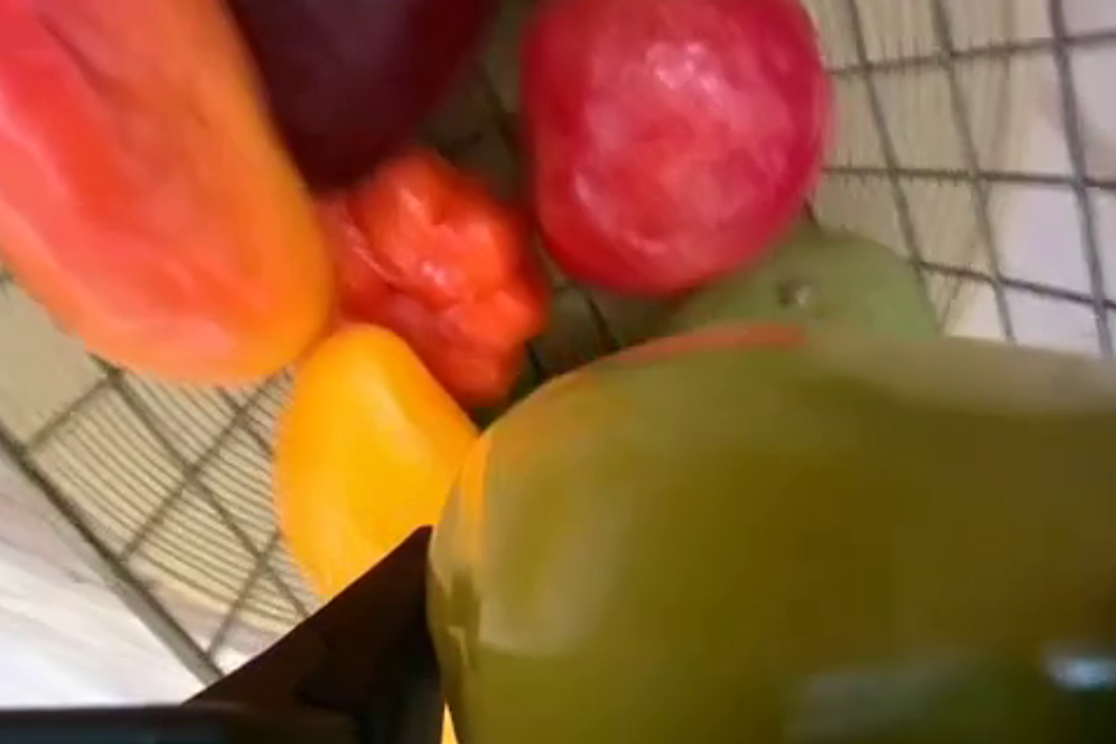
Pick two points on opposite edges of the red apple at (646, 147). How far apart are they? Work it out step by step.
Real size ≈ 6.7 cm
Endpoints: (532, 147), (822, 147)
Size in the image = 822 - 532 = 290 px
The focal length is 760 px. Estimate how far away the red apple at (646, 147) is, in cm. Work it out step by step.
Distance from the camera = focal length · real size / size in the image = 760 · 6.7 / 290 = 17.6 cm
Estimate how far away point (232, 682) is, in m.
0.06
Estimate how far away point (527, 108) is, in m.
0.18
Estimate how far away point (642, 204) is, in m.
0.18
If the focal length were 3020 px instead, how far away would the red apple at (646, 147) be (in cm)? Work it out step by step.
Distance from the camera = focal length · real size / size in the image = 3020 · 6.7 / 290 = 69.8 cm
